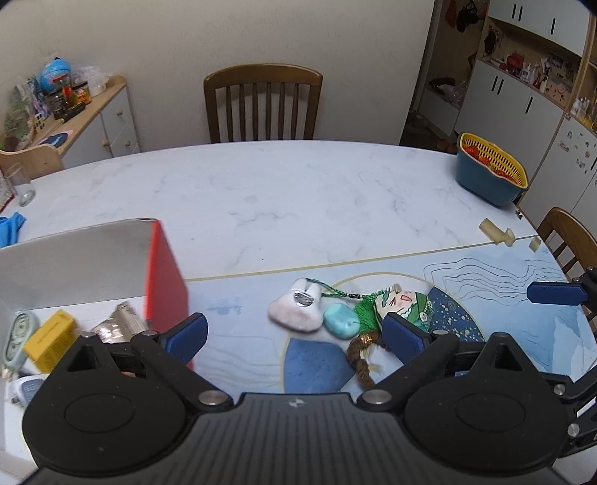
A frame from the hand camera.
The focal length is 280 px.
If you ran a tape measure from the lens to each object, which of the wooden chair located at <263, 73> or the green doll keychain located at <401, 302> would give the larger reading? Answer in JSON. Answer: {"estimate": "the wooden chair"}
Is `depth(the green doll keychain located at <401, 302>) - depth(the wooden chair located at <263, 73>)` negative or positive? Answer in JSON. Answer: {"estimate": "negative"}
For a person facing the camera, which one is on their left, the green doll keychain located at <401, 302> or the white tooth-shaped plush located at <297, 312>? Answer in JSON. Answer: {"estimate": "the green doll keychain"}
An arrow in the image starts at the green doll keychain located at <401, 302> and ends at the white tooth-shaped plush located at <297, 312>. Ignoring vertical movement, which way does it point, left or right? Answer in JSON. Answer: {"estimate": "left"}
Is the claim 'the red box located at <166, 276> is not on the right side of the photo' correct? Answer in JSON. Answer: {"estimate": "yes"}
